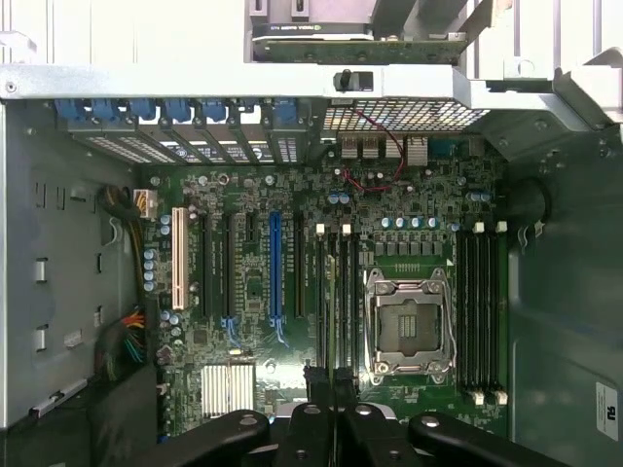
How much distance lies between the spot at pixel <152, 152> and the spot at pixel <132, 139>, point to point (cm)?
The real-world distance between the spot at pixel <152, 152> and the spot at pixel <132, 139> is approximately 3.7 cm.
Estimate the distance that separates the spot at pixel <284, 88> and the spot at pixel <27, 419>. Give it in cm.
In the real scene, the spot at pixel <284, 88> and the spot at pixel <27, 419> are separated by 22.0 cm, point to point.
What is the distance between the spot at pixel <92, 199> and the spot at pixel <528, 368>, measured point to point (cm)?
Taking depth into account, the spot at pixel <92, 199> and the spot at pixel <528, 368> are 36.4 cm apart.
